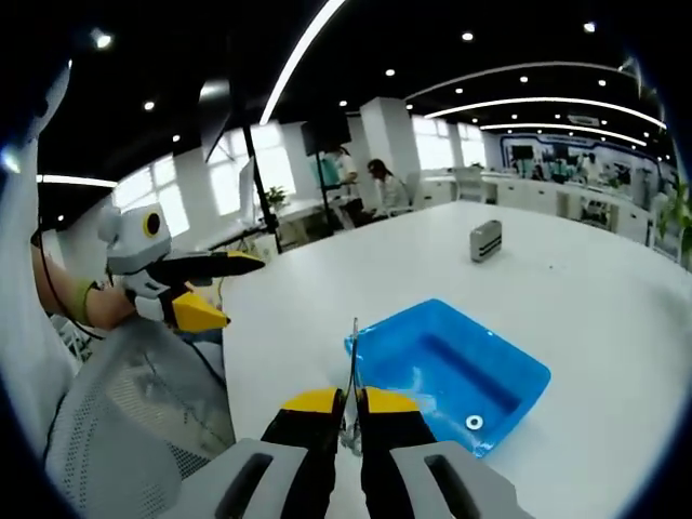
Depth to the surface at [208, 394], please.
Answer: About 8.6 in from the camera.
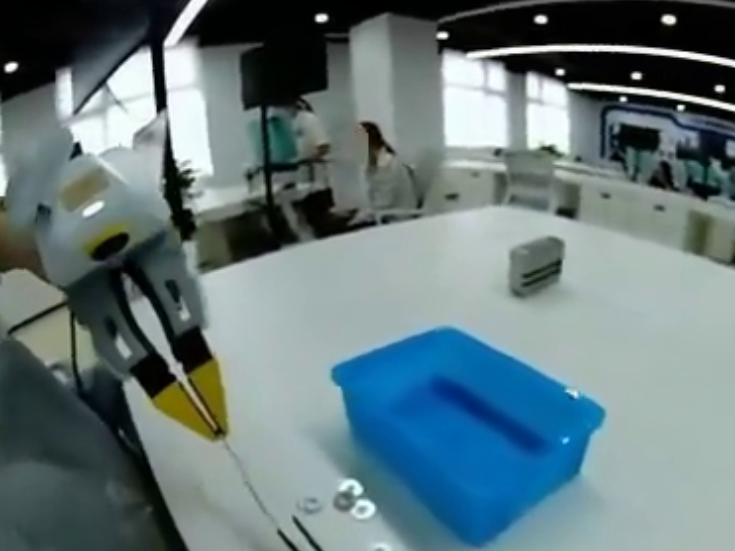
Depth to the surface at [446, 252], please.
Answer: About 31.1 in from the camera.
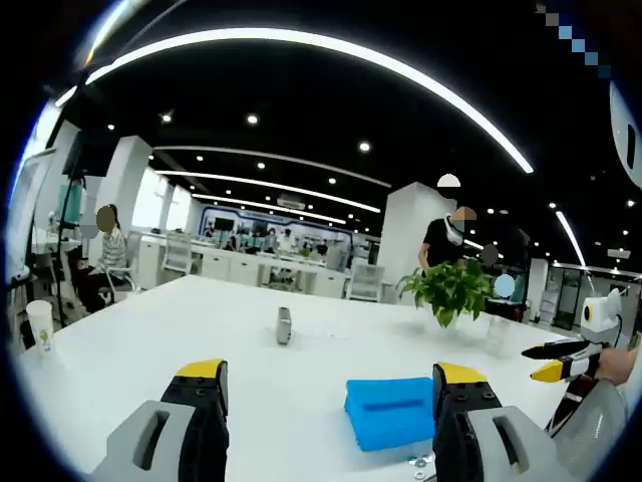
Depth to the surface at [208, 227], please.
Answer: About 209.9 in from the camera.
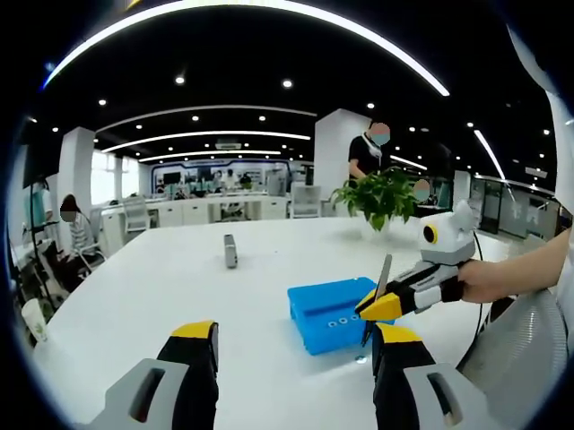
Depth to the surface at [325, 254], please.
Answer: About 24.7 in from the camera.
